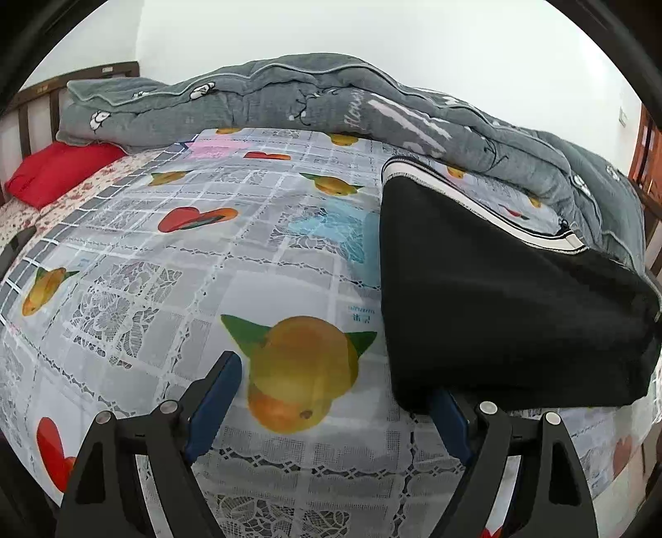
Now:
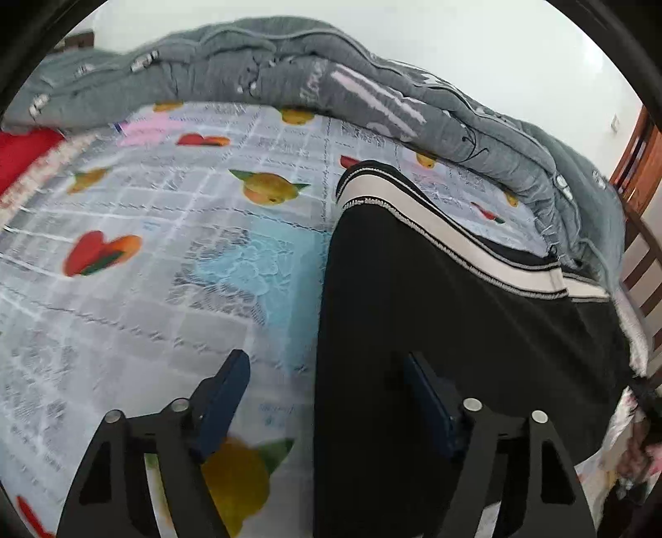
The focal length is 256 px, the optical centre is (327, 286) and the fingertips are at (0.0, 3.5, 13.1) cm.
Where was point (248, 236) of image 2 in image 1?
[325, 211]
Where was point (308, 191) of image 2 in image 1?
[364, 190]
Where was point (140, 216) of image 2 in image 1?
[229, 199]
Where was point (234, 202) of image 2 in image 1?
[309, 192]
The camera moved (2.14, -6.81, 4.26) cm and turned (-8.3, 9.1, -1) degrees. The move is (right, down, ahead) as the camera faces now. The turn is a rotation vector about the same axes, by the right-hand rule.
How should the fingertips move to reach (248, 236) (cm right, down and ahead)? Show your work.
Same point in image 1: (325, 211)
Lens distortion: small
Corrected for the turn = (325, 211) rotated by (8.3, -9.1, 1) degrees = (284, 167)
Disparity in y = 167 − 236 = -69 px
Pixels from centre = 167 − 286 = -119 px
Depth = (focal length × move down − pixels from centre × move ahead) / disparity = (256 × (-6.81) − (-119) × 4.26) / (-69) = (-1743.36 − (-506.94)) / (-69) = -1236.42 / (-69) = 17.9 cm
Right of the camera ≈ -5.8 cm
Down from the camera ≈ -3.6 cm
From the fingertips = (right, down, depth) − fingertips = (-5.8, -3.6, 17.9) − (0.0, 3.5, 13.1) = (-5.8, -7.1, 4.8) cm
Is that point where the fingertips would close? no
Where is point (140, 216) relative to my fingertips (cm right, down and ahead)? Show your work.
Same point in image 1: (229, 199)
Lens distortion: large, but it has little effect on this depth
Corrected for the turn = (229, 199) rotated by (8.3, -9.1, 1) degrees = (172, 143)
Disparity in y = 143 − 216 = -73 px
Pixels from centre = 143 − 286 = -143 px
Depth = (focal length × move down − pixels from centre × move ahead) / disparity = (256 × (-6.81) − (-143) × 4.26) / (-73) = (-1743.36 − (-609.18)) / (-73) = -1134.18 / (-73) = 15.5 cm
Right of the camera ≈ -14.7 cm
Down from the camera ≈ -5.5 cm
From the fingertips = (right, down, depth) − fingertips = (-14.7, -5.5, 15.5) − (0.0, 3.5, 13.1) = (-14.7, -9.0, 2.4) cm
Is that point where the fingertips would close? no
